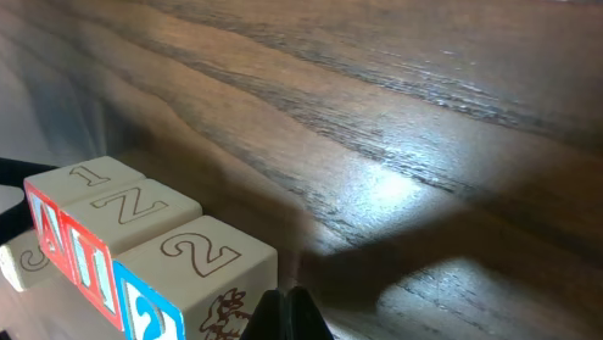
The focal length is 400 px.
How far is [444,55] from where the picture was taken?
6.3cm

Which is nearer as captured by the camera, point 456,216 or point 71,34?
point 456,216

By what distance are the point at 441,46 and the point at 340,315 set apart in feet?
0.21

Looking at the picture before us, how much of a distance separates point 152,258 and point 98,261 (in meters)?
0.02

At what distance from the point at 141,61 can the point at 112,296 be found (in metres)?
0.07

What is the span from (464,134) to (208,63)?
2.47 inches

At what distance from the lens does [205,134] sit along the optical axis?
4.19 inches

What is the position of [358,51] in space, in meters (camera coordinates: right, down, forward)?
(0.010, -0.021, 0.072)

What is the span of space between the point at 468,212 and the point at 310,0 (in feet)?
0.16

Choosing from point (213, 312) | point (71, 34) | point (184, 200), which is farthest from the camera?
point (71, 34)

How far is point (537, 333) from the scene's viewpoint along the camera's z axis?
67 millimetres

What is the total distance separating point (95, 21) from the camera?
4.96 inches

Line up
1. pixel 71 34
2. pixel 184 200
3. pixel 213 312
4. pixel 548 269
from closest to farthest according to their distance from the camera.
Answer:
pixel 548 269
pixel 213 312
pixel 184 200
pixel 71 34

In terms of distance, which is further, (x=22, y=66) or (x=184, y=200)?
(x=22, y=66)

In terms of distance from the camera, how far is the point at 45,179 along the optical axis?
0.413ft

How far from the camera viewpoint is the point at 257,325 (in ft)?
0.24

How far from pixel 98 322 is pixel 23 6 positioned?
0.17m

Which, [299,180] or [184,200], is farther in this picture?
[184,200]

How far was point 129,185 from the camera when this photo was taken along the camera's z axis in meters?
0.12

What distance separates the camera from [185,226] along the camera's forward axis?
107mm

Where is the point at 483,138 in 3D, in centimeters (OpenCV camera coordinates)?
(2.8, -0.5, 6.3)

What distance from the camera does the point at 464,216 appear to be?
6.9 cm

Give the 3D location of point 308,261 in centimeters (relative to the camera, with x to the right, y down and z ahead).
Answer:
(0.2, 2.2, 9.5)
